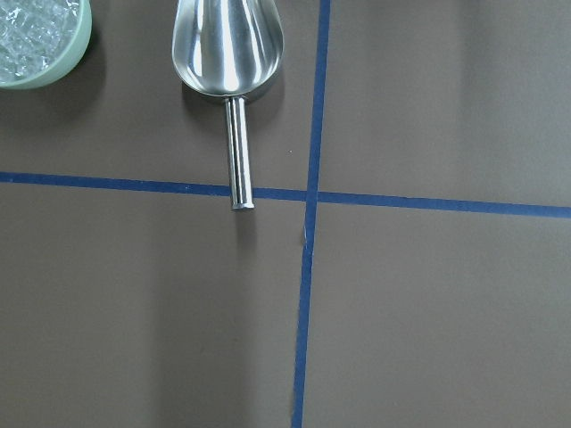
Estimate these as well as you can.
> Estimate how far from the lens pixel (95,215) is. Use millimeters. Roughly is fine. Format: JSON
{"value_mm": 390}
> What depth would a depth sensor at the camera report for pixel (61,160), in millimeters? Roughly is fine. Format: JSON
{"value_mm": 393}
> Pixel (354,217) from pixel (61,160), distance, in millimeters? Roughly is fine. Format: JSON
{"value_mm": 283}
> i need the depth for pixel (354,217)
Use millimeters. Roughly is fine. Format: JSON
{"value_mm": 385}
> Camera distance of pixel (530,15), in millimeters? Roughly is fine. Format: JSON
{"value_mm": 386}
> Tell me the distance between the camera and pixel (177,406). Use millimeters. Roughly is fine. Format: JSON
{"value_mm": 383}
